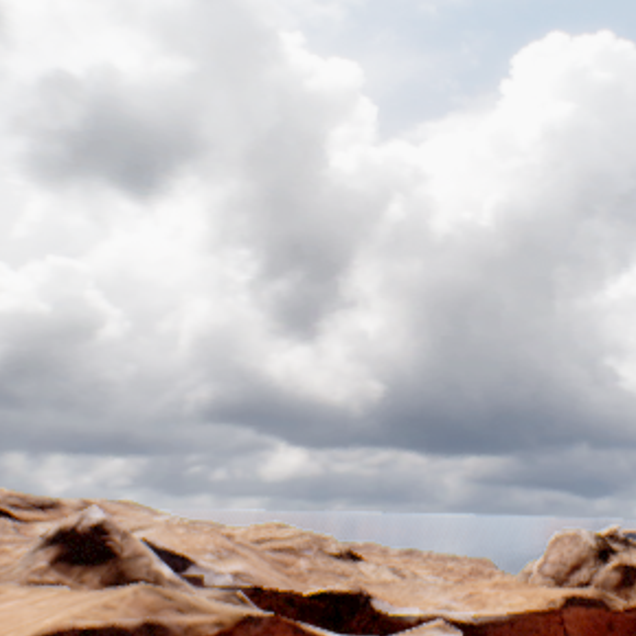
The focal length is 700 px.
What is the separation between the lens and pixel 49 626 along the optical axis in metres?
11.1

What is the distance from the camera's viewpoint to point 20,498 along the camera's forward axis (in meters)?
61.8

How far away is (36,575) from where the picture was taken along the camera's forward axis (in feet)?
90.3

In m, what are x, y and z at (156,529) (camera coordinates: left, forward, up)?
(7.41, 41.69, -10.18)

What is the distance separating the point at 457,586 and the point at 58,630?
3576cm

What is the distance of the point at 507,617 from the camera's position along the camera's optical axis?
34619mm

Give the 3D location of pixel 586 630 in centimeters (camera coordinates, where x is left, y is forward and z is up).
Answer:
(-1355, 3593, -1470)

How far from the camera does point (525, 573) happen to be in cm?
5943

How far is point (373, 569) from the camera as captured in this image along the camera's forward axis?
4909 centimetres

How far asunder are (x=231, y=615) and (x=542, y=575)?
4935 cm

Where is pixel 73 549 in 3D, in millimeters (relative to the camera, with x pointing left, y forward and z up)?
(7811, 28729, -7449)

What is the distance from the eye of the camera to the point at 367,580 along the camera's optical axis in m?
46.6

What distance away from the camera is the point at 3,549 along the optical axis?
34.9 meters

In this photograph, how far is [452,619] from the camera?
112 ft

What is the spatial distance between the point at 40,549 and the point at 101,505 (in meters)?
40.1
